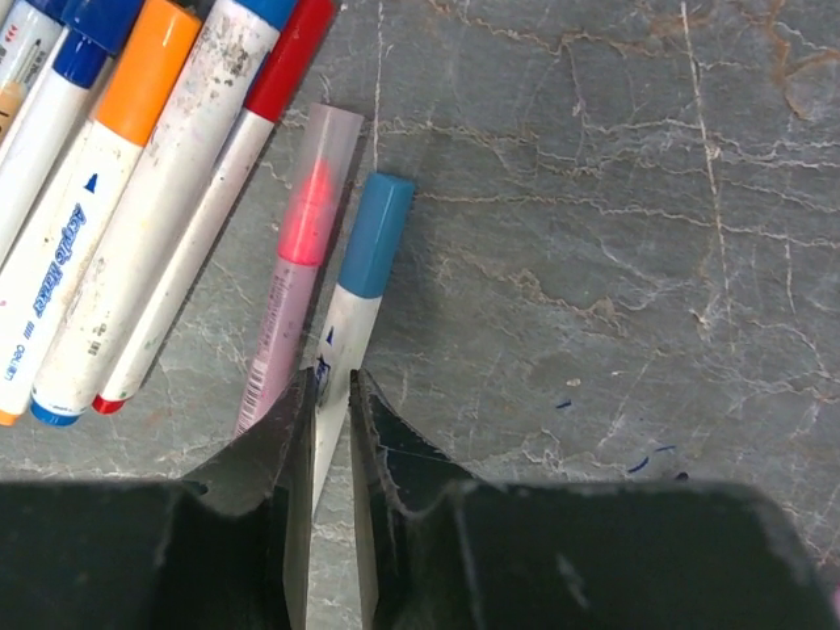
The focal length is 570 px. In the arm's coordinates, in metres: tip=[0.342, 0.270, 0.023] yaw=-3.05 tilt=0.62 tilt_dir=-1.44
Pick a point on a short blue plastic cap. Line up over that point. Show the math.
Short blue plastic cap: at (53, 419)
Going straight down, the gripper lands at: (333, 372)
Error right in the image ≈ -0.072 m
Error up in the image ≈ -0.008 m
Image right, in the arm's axes = (cos(yaw), sin(yaw)) = (cos(-3.05), sin(-3.05)) = (-0.996, -0.091)
Image up, in the arm's axes = (-sin(yaw), cos(yaw)) = (0.091, -0.996)
Move = error right × image right + error up × image up = -0.072 × (-0.996, -0.091) + (-0.008) × (0.091, -0.996) = (0.071, 0.015) m
Goal = tip + move = (0.342, 0.270) + (0.071, 0.015) = (0.413, 0.285) m
Length of the move = √(0.071² + 0.015²) = 0.073 m
Already lined up (within 0.02 m)? 0.073 ≥ 0.02, so no
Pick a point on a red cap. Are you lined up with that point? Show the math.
Red cap: at (293, 42)
Going straight down, the gripper lands at: (333, 372)
Error right in the image ≈ -0.009 m
Error up in the image ≈ 0.081 m
Image right, in the arm's axes = (cos(yaw), sin(yaw)) = (cos(-3.05), sin(-3.05)) = (-0.996, -0.091)
Image up, in the arm's axes = (-sin(yaw), cos(yaw)) = (0.091, -0.996)
Move = error right × image right + error up × image up = -0.009 × (-0.996, -0.091) + 0.081 × (0.091, -0.996) = (0.016, -0.080) m
Goal = tip + move = (0.342, 0.270) + (0.016, -0.080) = (0.358, 0.190) m
Length of the move = √(0.016² + (-0.080)²) = 0.082 m
Lined up (within 0.02 m)? 0.082 ≥ 0.02, so no
